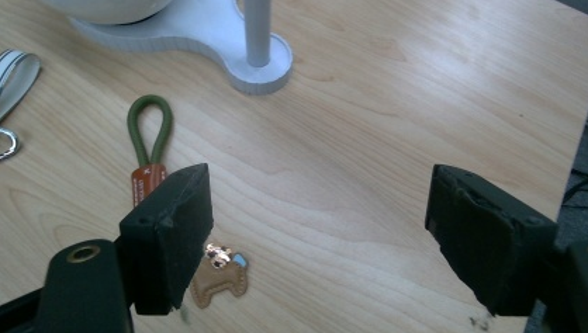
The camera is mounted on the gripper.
Which of these two is further from the camera: the surface at (450, 180), the surface at (201, 321)?
=> surface at (201, 321)
Check the photo: how much farther is the surface at (449, 52) than the surface at (418, 247), in inches? Number only.
=> 3
Camera-to-surface at (169, 257) range, in inches? Number only.
=> 3
Out of the surface at (128, 269) and the surface at (31, 125), which one is the farther away?
=> surface at (31, 125)
Distance from the surface at (169, 257) to the surface at (201, 321), in inches? Number only.
=> 6
Length of the straight line joining the surface at (31, 125) and the surface at (450, 180), in inches? Number only.
=> 11
What is the true 3D distance from the surface at (449, 52) to the surface at (128, 269), in inches? Number only.
=> 13
